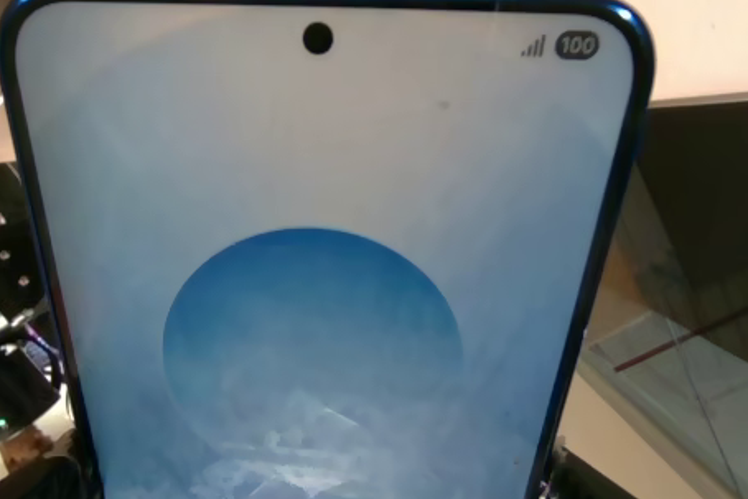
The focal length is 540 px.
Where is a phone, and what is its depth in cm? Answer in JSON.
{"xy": [327, 160], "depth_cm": 6.9}
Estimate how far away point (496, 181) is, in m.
0.07
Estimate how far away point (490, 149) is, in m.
0.07
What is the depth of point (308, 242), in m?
0.07
